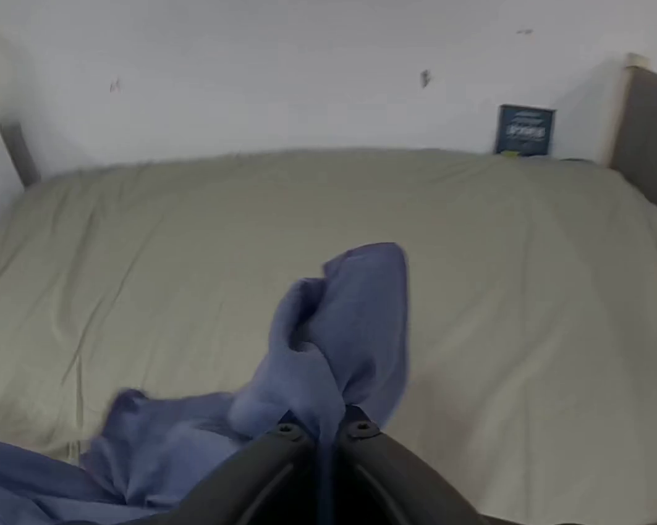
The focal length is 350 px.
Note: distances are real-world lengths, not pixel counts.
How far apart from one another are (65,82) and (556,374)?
1581 mm

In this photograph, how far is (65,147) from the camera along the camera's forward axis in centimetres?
110.9

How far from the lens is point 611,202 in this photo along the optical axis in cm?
60.6

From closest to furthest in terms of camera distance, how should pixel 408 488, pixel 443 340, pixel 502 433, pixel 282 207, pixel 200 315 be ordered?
pixel 408 488
pixel 502 433
pixel 443 340
pixel 200 315
pixel 282 207

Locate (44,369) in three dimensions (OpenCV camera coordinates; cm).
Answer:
(-43.9, 16.6, 40.9)

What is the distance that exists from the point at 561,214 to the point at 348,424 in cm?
69.3

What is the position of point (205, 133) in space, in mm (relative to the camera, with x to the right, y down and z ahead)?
(-393, -412, 1029)

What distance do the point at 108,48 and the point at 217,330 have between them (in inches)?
41.51

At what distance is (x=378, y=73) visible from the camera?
857 mm

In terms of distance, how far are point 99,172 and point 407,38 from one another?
105.9 cm

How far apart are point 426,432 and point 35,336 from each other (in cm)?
62.4

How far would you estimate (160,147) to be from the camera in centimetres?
107.7

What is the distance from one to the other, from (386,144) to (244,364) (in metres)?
0.789

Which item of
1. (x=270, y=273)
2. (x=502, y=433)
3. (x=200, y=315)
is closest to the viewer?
(x=502, y=433)

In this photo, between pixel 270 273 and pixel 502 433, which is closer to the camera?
pixel 502 433

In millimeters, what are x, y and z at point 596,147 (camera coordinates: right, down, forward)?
(840, -359, 853)

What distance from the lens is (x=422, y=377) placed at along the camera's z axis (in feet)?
1.251

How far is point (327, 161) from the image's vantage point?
0.870 meters

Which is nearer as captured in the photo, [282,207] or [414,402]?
[414,402]

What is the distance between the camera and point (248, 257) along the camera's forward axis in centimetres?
57.6

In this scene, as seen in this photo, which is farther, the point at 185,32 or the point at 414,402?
the point at 185,32

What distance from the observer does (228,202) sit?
735 millimetres

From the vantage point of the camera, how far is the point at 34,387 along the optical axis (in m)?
0.384
